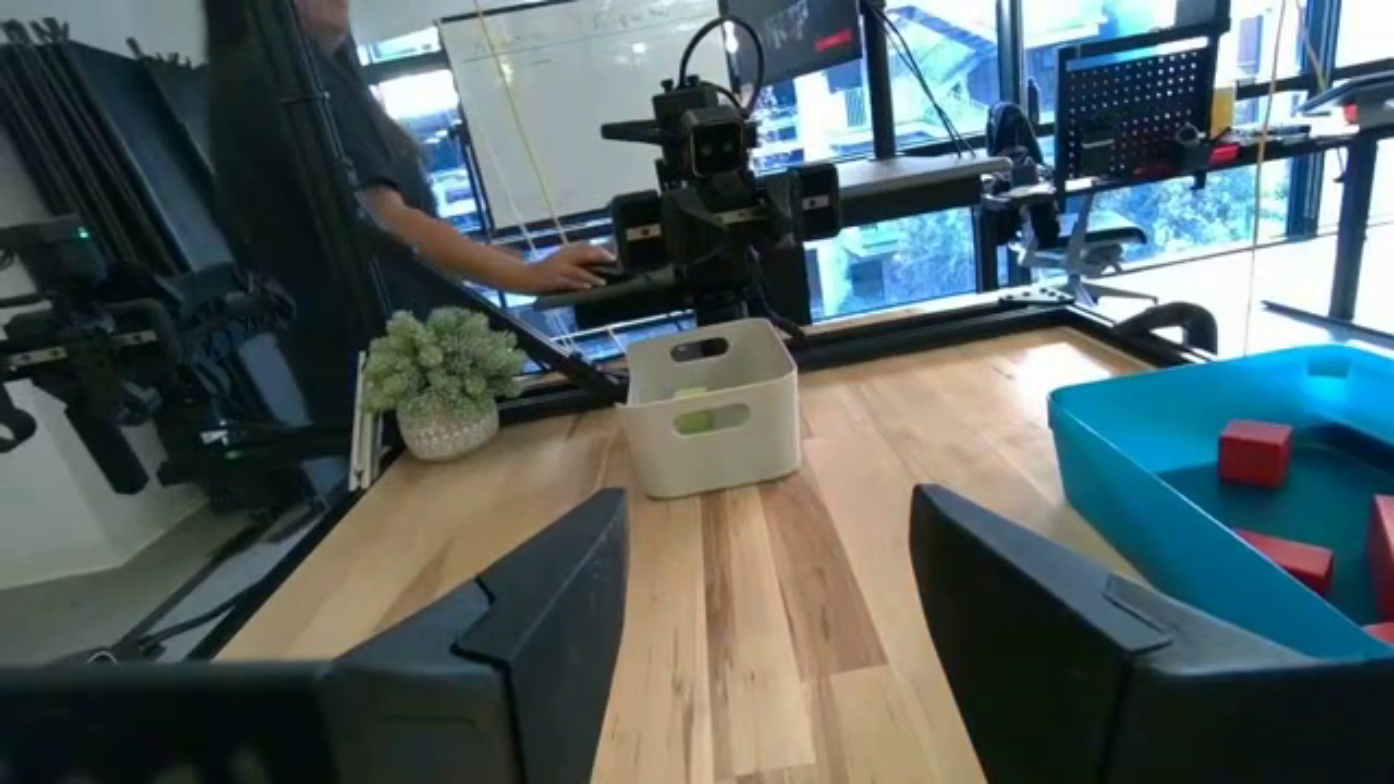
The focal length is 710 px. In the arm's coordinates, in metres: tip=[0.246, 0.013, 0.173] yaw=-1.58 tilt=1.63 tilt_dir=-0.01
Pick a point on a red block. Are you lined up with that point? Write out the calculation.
Red block: at (1255, 443)
Going straight down, the gripper lands: below the image
Gap right in the image ≈ 0.288 m
Gap up in the image ≈ 0.288 m
Image right, in the arm's axes = (cos(yaw), sin(yaw)) = (cos(-1.58), sin(-1.58)) = (-0.009, -1.000)
Image up, in the arm's axes = (-sin(yaw), cos(yaw)) = (1.000, -0.009)
Move = gap right × image right + gap up × image up = 0.288 × (-0.009, -1.000) + 0.288 × (1.000, -0.009) = (0.285, -0.291) m
New position = tip + move = (0.246, 0.013) + (0.285, -0.291) = (0.531, -0.278) m
Length of the move = √(0.285² + (-0.291)²) = 0.407 m
Lined up (within 0.02 m)? 0.407 ≥ 0.02, so no
